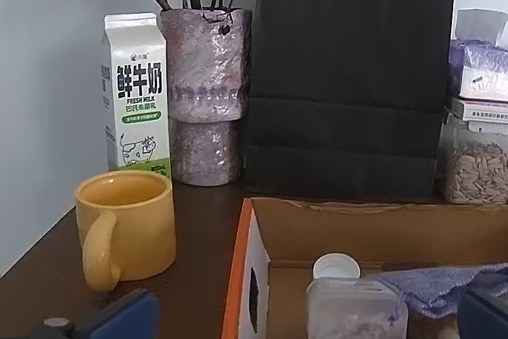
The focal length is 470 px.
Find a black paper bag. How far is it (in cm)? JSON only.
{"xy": [348, 71], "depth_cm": 58.6}
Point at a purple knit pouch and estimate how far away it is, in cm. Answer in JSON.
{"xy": [449, 279], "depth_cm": 29.3}
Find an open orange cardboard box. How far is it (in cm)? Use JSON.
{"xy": [242, 279], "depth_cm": 30.2}
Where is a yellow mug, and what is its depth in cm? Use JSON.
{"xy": [125, 230], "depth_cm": 38.1}
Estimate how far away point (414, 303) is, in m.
0.281
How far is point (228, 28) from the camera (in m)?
0.555
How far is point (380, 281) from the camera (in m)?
0.336
